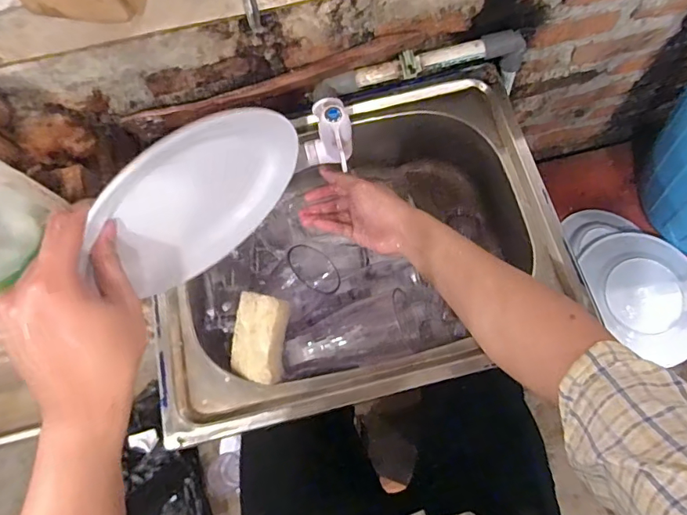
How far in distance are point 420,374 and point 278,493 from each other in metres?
0.299

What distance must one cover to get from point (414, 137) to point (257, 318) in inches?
13.71

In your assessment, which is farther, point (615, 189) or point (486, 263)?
point (615, 189)

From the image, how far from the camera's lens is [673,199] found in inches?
29.24

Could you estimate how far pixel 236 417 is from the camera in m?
0.529

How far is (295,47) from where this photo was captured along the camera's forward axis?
0.562 meters

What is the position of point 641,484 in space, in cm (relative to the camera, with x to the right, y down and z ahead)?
(21.1, 16.1, 31.5)

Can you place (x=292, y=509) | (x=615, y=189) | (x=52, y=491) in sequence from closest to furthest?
1. (x=52, y=491)
2. (x=292, y=509)
3. (x=615, y=189)

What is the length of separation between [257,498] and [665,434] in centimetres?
52.7

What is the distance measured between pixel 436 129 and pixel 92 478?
549mm

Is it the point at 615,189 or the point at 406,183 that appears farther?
the point at 615,189

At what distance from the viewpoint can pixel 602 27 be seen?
608 millimetres

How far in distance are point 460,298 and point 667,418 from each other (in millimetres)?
216

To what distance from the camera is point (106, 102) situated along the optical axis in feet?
1.974

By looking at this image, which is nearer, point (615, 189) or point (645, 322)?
point (645, 322)

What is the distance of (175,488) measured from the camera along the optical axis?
1142mm

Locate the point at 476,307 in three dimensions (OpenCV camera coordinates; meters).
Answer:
(0.139, 0.053, 0.480)

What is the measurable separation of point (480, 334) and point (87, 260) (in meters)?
0.365

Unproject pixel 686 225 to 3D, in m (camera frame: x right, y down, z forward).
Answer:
(0.588, -0.056, 0.759)

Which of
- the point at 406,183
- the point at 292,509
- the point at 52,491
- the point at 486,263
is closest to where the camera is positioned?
the point at 52,491

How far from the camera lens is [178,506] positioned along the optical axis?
1144 mm

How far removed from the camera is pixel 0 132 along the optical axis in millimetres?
519

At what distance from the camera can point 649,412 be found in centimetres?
34.0
